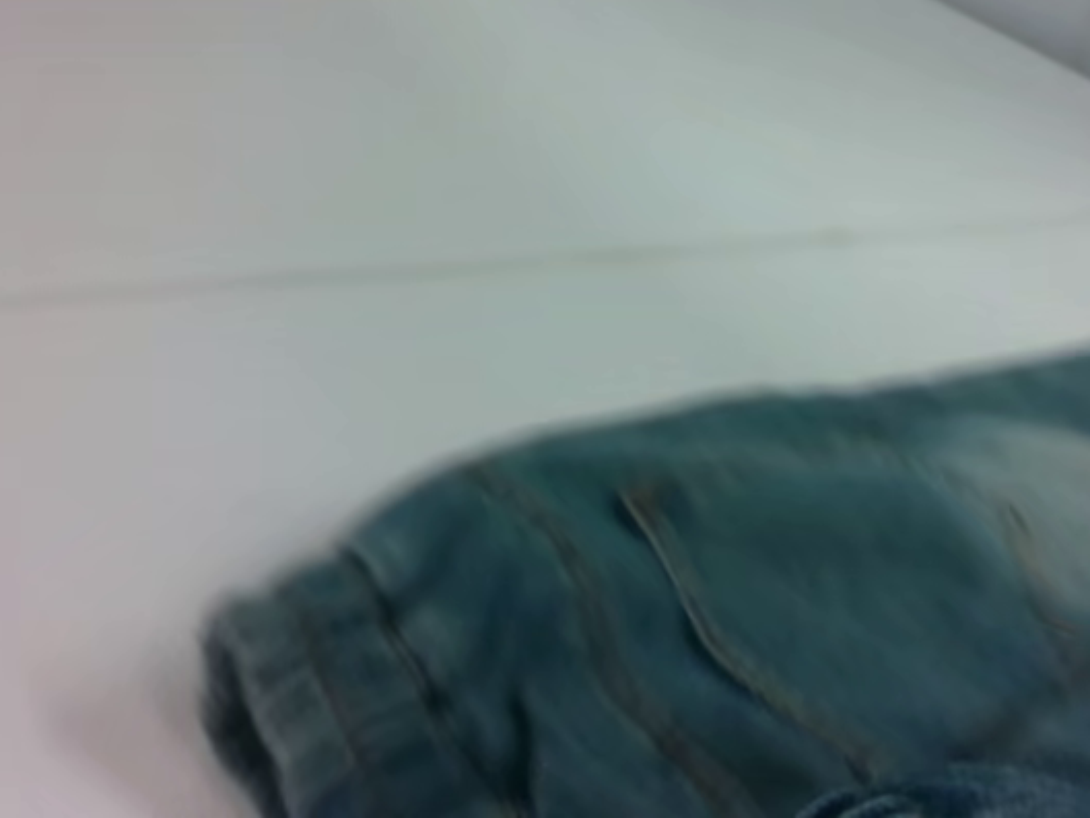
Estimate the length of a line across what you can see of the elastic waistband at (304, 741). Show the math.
Physical span: about 4.2 cm
Endpoints: (237, 779), (420, 677)
Span in the image = sqrt((420 - 237)^2 + (779 - 677)^2) = 210 px
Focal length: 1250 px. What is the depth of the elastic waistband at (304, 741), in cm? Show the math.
Distance from the camera = focal length * physical span / span in the image = 1250 * 4.2 / 210 = 25.0 cm
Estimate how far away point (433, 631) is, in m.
0.274
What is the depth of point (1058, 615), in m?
0.357
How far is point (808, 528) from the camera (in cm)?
34.7
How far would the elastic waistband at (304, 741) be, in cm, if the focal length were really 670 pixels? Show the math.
Distance from the camera = focal length * physical span / span in the image = 670 * 4.2 / 210 = 13.4 cm
